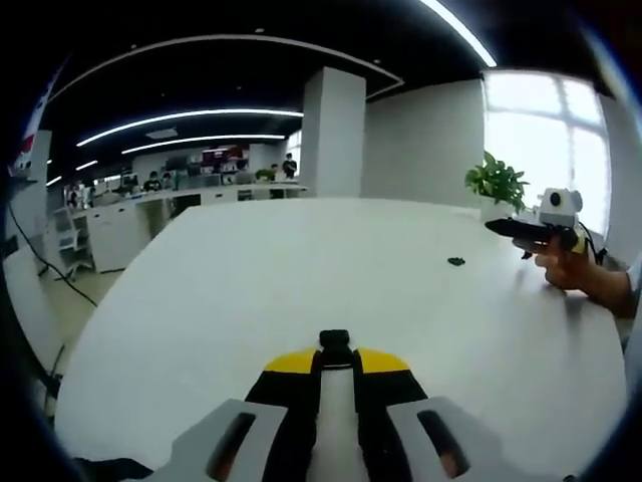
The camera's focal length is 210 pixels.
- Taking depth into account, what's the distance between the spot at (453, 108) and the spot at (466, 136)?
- Approx. 0.44 m.
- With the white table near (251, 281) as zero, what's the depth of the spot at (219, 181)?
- Approx. 3.41 m.
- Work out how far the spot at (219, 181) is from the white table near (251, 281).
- Approx. 4.23 m.
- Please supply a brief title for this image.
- Gripper View in a Bright Office
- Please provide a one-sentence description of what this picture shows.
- A wide-angle view from a gripper shows a large white surface with a small dark object on it, a potted plant and a hand holding a device on the right, and people in an office in the background.
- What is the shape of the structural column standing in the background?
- The column is a tall rectangular block with flat sides.
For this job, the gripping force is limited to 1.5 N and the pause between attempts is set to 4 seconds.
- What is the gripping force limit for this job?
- 1.5 N
